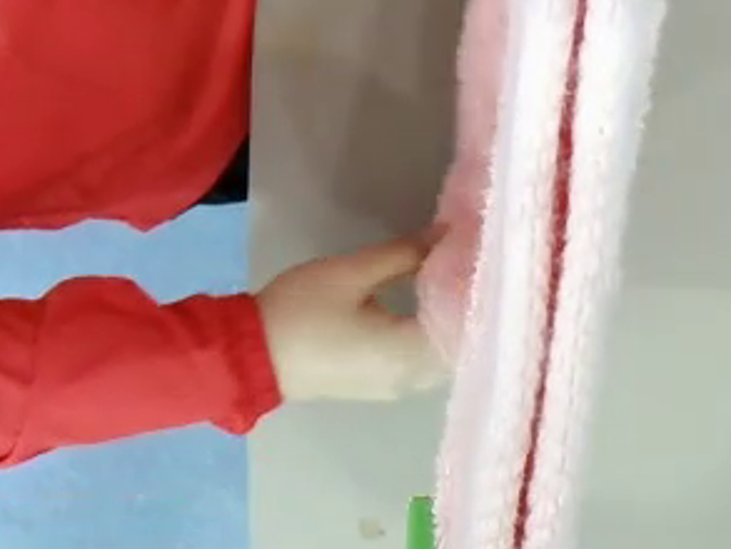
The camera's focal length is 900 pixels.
Prompt: Depth-wise, which is further back, the spot at pixel (255, 460) or the spot at pixel (627, 542)? Answer in a sentence.
Response: The spot at pixel (255, 460) is deeper.

Prompt: Given 800 mm, is the spot at pixel (245, 330) nearer the camera than that? (yes/no)
Response: yes

Prompt: How far is the spot at pixel (343, 188) from where the picture was taken in millimeters? Tell me briefly.
Response: 586 mm.

Prompt: Estimate, in the real 3D scene, the distance from the spot at pixel (6, 505) to the spot at pixel (193, 345). Use millimeters. Tell me briefly.
Response: About 2031 mm, straight-line.

Prompt: How far away from the viewer does the spot at pixel (193, 345) sit in millimeters? Tell me briefly.
Response: 467 mm, roughly.

Prompt: how far away is the spot at pixel (6, 505) from the camera in this shot
Use millimeters. Answer in a sentence.
Response: It's 2216 mm away.

Prompt: I need to know: is the spot at pixel (125, 178) over 430 mm from the camera? (yes/no)
Response: yes

